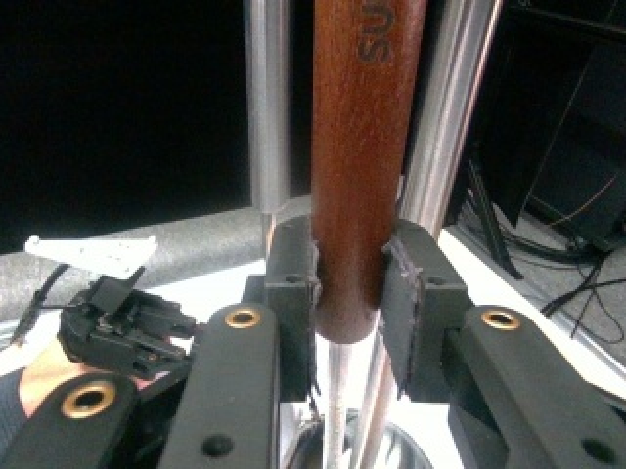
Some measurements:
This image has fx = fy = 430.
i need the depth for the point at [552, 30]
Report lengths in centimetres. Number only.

108.8

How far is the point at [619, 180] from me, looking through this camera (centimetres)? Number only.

135.1

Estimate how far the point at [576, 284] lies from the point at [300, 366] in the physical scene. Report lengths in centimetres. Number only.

166.9

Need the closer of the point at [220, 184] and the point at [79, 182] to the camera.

point at [79, 182]

